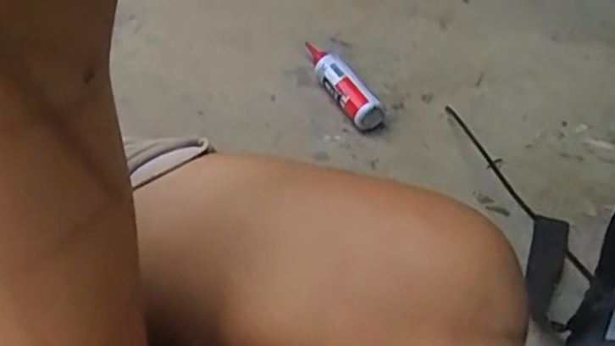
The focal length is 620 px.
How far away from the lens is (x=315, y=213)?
37.8 centimetres

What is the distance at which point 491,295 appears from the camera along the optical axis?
32.3 centimetres

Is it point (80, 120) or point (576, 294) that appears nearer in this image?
point (80, 120)

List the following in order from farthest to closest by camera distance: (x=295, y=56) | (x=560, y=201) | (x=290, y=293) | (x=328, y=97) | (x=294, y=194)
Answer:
(x=295, y=56)
(x=328, y=97)
(x=560, y=201)
(x=294, y=194)
(x=290, y=293)

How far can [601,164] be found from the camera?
79.7cm

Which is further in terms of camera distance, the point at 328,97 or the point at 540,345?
the point at 328,97

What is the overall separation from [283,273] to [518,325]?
0.132 m

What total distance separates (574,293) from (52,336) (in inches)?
21.04

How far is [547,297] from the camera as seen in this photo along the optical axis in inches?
24.02

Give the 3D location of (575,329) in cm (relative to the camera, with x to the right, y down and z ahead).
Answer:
(24.3, 14.2, 56.2)

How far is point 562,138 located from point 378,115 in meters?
0.236

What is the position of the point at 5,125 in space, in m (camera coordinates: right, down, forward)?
(-0.102, -0.016, 0.210)

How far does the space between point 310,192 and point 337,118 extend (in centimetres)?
42.2

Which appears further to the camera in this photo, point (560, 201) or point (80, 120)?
point (560, 201)

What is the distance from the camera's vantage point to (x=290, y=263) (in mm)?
362

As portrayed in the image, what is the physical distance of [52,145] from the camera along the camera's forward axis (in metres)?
0.225

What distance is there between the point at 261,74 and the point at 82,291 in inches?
25.49

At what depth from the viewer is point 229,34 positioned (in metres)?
0.967

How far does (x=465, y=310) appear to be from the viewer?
317mm

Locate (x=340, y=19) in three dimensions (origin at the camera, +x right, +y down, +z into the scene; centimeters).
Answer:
(5.9, -27.9, 113.2)

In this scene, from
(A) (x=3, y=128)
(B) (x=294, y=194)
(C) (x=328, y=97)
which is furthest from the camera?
(C) (x=328, y=97)

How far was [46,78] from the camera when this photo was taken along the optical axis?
0.220 m

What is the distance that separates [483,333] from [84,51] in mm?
232
